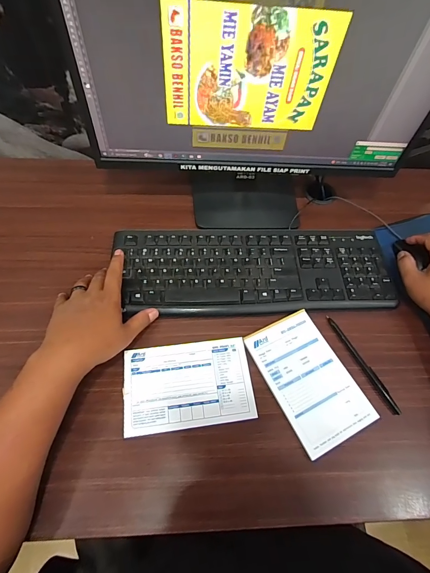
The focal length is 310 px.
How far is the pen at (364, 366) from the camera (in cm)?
42.8
